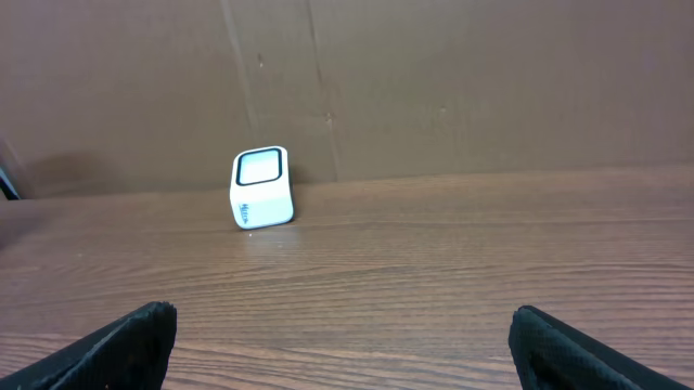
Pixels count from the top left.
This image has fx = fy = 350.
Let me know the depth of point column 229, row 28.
568 millimeters
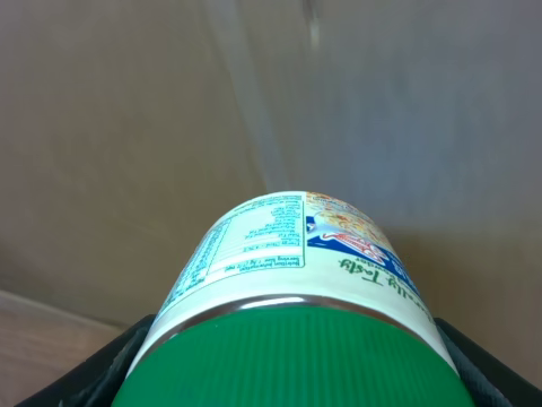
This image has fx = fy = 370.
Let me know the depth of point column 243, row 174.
206 millimeters
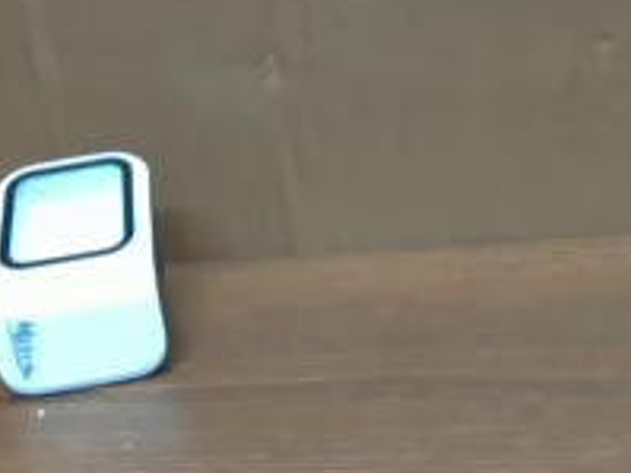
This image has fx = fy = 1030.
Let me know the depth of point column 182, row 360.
550 millimeters
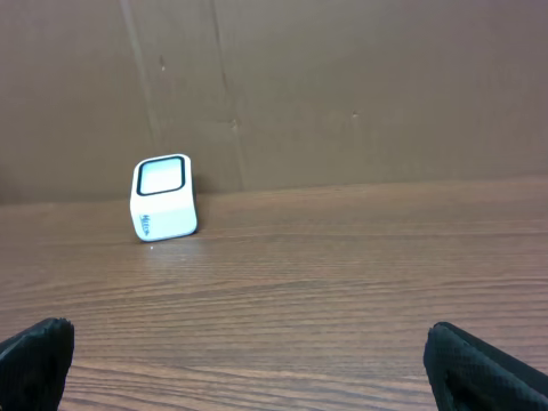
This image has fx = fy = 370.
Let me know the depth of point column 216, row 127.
622 millimeters
